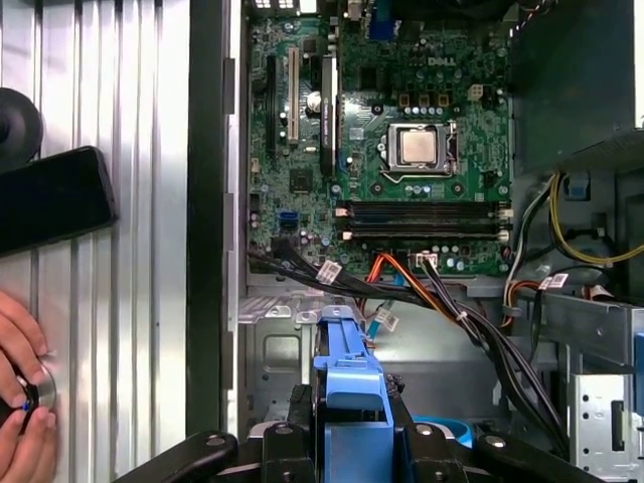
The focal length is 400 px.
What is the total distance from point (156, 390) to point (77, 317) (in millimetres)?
105

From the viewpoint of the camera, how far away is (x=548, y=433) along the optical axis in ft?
0.85

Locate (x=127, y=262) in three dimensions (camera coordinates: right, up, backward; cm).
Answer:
(-19.1, -1.6, -38.7)

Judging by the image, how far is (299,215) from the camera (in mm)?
370

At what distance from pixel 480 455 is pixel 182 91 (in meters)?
0.40

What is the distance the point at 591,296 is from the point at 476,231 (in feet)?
0.34

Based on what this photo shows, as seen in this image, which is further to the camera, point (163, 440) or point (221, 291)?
point (163, 440)

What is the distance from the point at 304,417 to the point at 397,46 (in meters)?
0.36

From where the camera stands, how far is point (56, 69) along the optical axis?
1.288 feet

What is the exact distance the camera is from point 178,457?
3.71 inches

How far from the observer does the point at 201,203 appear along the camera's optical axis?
0.702 feet

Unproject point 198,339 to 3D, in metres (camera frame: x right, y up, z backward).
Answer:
(-0.066, -0.050, -0.212)

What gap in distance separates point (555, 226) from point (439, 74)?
6.82 inches

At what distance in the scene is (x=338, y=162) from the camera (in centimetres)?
36.8

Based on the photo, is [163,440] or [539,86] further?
[163,440]

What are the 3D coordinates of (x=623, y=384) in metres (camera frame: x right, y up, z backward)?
(0.171, -0.079, -0.224)

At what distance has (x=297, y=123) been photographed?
14.26 inches

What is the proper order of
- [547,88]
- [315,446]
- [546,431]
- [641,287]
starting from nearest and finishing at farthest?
[315,446]
[546,431]
[547,88]
[641,287]

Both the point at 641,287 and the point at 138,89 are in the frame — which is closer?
the point at 641,287

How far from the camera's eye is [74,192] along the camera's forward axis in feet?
1.23

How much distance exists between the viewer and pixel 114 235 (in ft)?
1.27

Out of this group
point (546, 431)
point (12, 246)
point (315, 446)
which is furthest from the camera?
point (12, 246)

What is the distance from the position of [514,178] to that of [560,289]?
0.13 m
